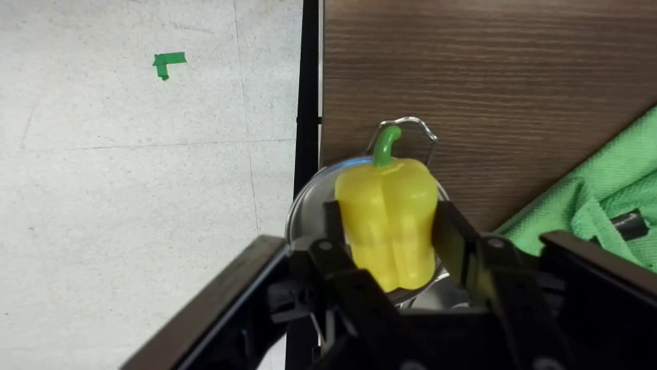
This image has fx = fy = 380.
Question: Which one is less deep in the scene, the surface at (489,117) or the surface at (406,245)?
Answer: The surface at (406,245)

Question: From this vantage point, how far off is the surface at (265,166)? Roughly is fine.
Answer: 0.92 metres

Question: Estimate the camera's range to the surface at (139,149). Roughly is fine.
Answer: 0.90 metres

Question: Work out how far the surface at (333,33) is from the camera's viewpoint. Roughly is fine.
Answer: 0.21 metres

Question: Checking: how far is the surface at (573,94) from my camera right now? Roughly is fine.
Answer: 0.22 metres

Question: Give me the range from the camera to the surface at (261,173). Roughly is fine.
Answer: 0.93 metres

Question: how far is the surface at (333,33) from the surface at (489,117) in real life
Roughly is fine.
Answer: 0.11 metres

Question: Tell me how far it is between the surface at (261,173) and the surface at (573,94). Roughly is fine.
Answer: 0.77 metres

